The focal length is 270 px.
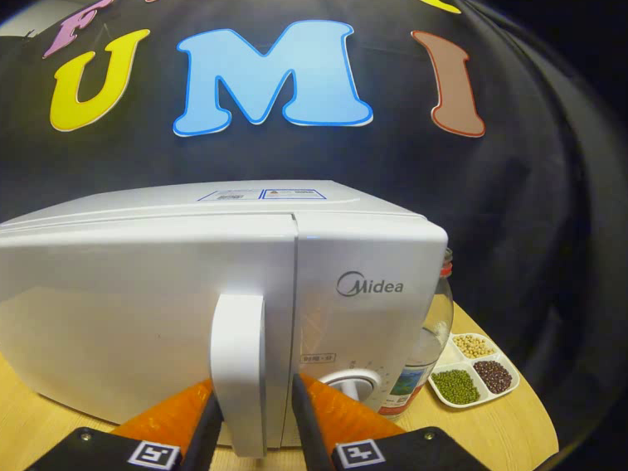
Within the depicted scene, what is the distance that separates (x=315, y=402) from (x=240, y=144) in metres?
0.432

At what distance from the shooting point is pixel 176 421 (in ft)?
0.224

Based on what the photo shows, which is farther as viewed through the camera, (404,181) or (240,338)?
(404,181)

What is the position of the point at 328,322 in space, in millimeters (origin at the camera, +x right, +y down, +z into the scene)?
(7, 41, 109)

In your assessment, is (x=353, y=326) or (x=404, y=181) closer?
(x=353, y=326)

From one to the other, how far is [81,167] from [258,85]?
0.406 metres

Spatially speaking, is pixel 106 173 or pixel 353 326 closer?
pixel 353 326

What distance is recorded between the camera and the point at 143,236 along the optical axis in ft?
0.286

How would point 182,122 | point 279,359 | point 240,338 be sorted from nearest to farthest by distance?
point 240,338, point 279,359, point 182,122

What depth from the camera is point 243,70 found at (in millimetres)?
381

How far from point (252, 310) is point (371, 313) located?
0.167 ft

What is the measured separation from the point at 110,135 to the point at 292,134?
355 mm

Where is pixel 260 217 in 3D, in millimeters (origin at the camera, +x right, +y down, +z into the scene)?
(-21, -8, 103)

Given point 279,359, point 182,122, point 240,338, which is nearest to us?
point 240,338

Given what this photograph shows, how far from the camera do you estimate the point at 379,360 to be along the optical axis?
123 mm

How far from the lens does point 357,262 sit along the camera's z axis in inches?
3.98

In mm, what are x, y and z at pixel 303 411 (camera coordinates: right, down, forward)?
(-1, 81, 89)

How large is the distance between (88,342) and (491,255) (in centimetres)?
62.6

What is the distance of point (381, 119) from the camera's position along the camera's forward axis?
41.8 centimetres

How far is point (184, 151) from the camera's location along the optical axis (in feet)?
1.366

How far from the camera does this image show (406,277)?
0.350 ft

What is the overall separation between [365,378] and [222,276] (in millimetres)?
97

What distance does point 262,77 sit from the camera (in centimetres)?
38.7
